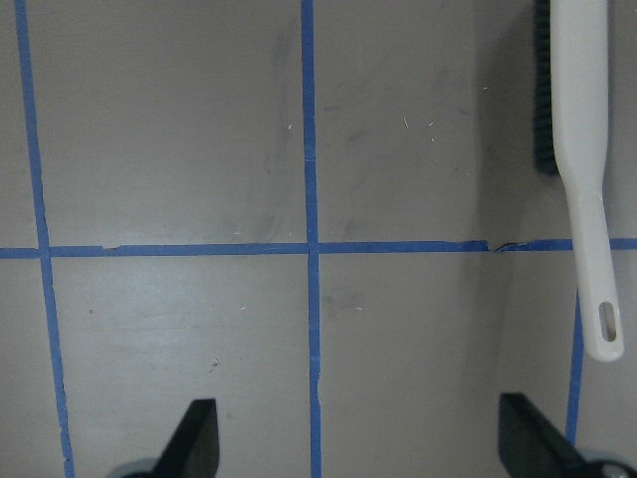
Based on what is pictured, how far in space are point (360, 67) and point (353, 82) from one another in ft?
0.043

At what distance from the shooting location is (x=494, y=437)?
434mm

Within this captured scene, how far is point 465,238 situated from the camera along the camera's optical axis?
1.326 ft

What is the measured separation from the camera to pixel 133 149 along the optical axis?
1.316 ft

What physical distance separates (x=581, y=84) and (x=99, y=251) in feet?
1.365

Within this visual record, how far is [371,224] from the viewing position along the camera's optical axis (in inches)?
15.94

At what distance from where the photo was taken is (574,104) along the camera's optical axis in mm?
333

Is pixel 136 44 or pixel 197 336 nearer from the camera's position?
pixel 136 44

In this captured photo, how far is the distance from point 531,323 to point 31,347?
46.4 centimetres

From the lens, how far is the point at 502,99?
384 millimetres

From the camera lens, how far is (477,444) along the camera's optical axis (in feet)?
1.429

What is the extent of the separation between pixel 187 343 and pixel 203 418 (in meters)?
0.314

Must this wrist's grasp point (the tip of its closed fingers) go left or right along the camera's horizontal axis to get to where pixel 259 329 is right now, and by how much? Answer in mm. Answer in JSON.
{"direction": "left", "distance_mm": 68}

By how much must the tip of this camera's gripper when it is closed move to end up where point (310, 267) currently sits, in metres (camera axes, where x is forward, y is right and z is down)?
(0.253, -0.021, -0.034)

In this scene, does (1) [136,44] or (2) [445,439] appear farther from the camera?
(2) [445,439]

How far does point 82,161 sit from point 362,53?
10.22 inches

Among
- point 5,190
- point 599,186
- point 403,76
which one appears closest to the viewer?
point 599,186

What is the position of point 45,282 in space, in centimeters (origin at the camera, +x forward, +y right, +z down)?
(42.4, -25.3, 3.8)

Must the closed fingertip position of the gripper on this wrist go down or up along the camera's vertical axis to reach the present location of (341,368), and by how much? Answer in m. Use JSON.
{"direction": "down", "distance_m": 0.061}

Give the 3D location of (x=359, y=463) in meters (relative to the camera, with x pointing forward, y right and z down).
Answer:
(0.443, 0.038, 0.214)

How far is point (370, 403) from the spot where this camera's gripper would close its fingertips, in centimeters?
29.0

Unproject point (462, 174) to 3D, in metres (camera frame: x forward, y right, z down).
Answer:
(0.395, 0.122, -0.056)

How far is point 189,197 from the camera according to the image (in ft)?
1.333

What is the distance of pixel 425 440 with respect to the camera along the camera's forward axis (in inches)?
17.19

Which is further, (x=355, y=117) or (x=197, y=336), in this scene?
(x=197, y=336)

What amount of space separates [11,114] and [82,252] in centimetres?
13.3

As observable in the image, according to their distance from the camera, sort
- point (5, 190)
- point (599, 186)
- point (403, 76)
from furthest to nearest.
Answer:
1. point (5, 190)
2. point (403, 76)
3. point (599, 186)
